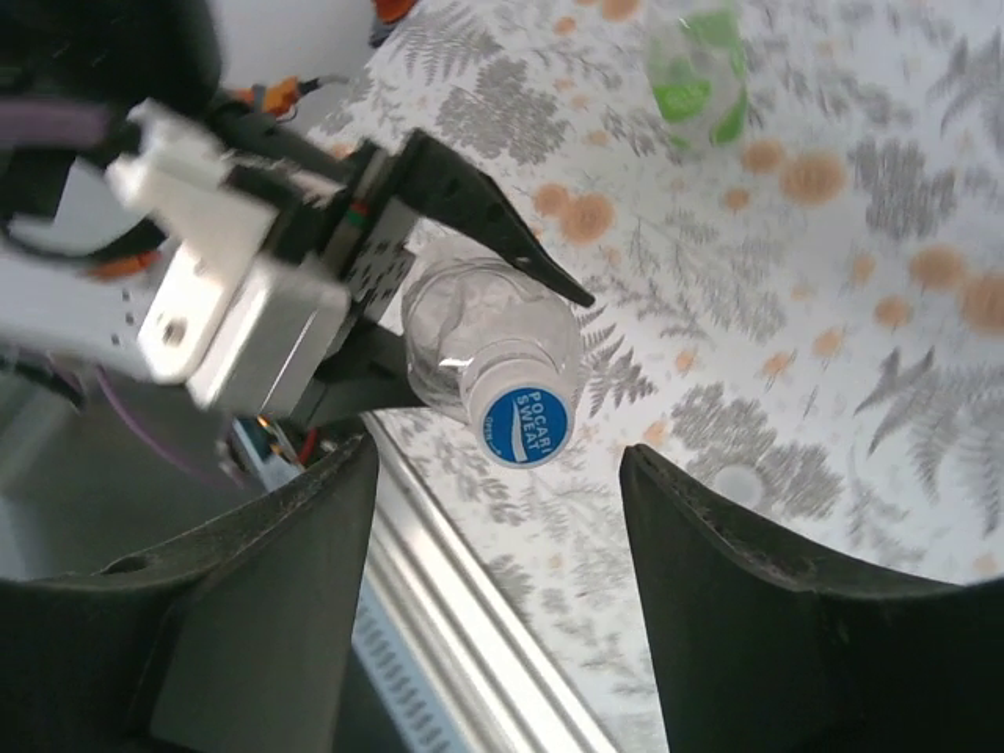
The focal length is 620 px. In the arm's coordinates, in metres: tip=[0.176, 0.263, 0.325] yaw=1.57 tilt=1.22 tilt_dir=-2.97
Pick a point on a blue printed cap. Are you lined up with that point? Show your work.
Blue printed cap: at (526, 424)
Going straight down, the gripper lands at: (550, 473)
Offset right in the picture ≈ -0.003 m
Offset up in the picture ≈ 0.013 m
Picture right, in the arm's axes = (cos(yaw), sin(yaw)) = (cos(1.57), sin(1.57)) = (0.001, 1.000)
Picture up, in the arm's axes = (-sin(yaw), cos(yaw)) = (-1.000, 0.001)
Move = offset right × picture right + offset up × picture up = -0.003 × (0.001, 1.000) + 0.013 × (-1.000, 0.001) = (-0.013, -0.003) m
Target = tip + move = (0.176, 0.263) + (-0.013, -0.003) = (0.163, 0.260) m
Length of the move = √((-0.013)² + (-0.003)²) = 0.013 m
Lined up (within 0.02 m)? 0.013 < 0.02, so yes
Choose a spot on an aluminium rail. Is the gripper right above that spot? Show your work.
Aluminium rail: at (471, 612)
Going straight down, the gripper lands at: (550, 473)
Offset right in the picture ≈ -0.180 m
Offset up in the picture ≈ -0.056 m
Picture right, in the arm's axes = (cos(yaw), sin(yaw)) = (cos(1.57), sin(1.57)) = (0.001, 1.000)
Picture up, in the arm's axes = (-sin(yaw), cos(yaw)) = (-1.000, 0.001)
Move = offset right × picture right + offset up × picture up = -0.180 × (0.001, 1.000) + (-0.056) × (-1.000, 0.001) = (0.056, -0.180) m
Target = tip + move = (0.176, 0.263) + (0.056, -0.180) = (0.232, 0.083) m
Length of the move = √(0.056² + (-0.180)²) = 0.189 m
Lined up (within 0.02 m)? 0.189 ≥ 0.02, so no
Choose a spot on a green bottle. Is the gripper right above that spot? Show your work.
Green bottle: at (698, 71)
Going straight down, the gripper lands at: (550, 473)
Offset right in the picture ≈ 0.040 m
Offset up in the picture ≈ 0.283 m
Picture right, in the arm's axes = (cos(yaw), sin(yaw)) = (cos(1.57), sin(1.57)) = (0.001, 1.000)
Picture up, in the arm's axes = (-sin(yaw), cos(yaw)) = (-1.000, 0.001)
Move = offset right × picture right + offset up × picture up = 0.040 × (0.001, 1.000) + 0.283 × (-1.000, 0.001) = (-0.283, 0.040) m
Target = tip + move = (0.176, 0.263) + (-0.283, 0.040) = (-0.107, 0.303) m
Length of the move = √((-0.283)² + 0.040²) = 0.286 m
Lined up (within 0.02 m)? 0.286 ≥ 0.02, so no
